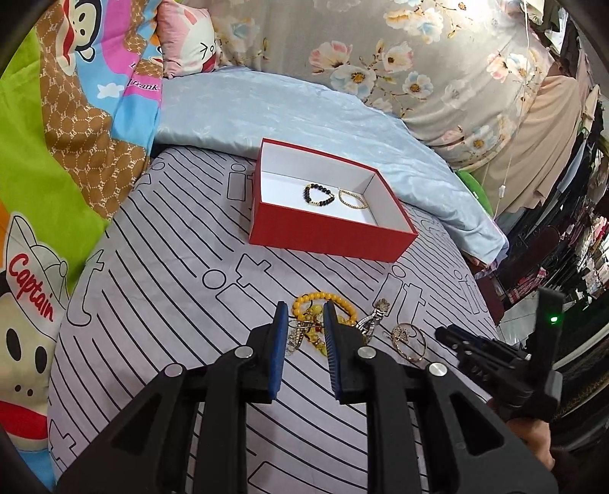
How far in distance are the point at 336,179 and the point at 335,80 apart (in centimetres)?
87.0

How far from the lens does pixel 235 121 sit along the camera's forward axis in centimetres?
42.9

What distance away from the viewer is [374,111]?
102.2cm

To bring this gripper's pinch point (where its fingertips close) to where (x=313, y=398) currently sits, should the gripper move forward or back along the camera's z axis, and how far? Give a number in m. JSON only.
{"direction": "forward", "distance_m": 0.057}

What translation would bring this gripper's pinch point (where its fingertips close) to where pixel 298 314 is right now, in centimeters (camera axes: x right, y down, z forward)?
(-0.6, 3.7, 11.0)

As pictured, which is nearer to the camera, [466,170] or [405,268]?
[405,268]

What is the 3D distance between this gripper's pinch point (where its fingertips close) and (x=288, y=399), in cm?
11.6

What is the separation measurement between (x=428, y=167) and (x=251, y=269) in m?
0.83

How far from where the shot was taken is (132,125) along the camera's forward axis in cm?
29.5

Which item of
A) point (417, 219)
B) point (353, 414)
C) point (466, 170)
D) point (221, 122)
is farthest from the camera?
point (466, 170)

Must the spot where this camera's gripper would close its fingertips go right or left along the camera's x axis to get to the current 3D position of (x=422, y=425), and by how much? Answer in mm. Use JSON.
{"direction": "right", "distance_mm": 39}

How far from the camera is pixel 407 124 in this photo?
109.2 centimetres

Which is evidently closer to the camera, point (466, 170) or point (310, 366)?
point (310, 366)

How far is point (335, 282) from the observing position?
0.29 metres

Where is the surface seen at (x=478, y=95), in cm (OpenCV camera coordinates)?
(94.8, -82.9, 80.3)

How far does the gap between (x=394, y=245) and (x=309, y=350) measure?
0.627 ft

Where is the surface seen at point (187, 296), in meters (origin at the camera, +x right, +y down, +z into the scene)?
(-0.117, 0.049, 0.209)

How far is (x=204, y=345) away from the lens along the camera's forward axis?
0.19 metres

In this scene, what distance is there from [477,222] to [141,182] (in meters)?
0.90

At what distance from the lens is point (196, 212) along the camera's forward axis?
11.19 inches

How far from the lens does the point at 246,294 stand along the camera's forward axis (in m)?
0.24

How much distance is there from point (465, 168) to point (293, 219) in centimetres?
137.9

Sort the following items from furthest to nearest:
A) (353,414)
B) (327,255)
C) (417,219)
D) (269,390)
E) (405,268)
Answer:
(417,219)
(405,268)
(327,255)
(353,414)
(269,390)

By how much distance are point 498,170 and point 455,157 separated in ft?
1.02

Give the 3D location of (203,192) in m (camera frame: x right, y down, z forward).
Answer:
(-0.149, -0.081, 0.316)

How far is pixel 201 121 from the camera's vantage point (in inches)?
15.35

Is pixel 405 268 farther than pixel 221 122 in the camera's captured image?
No
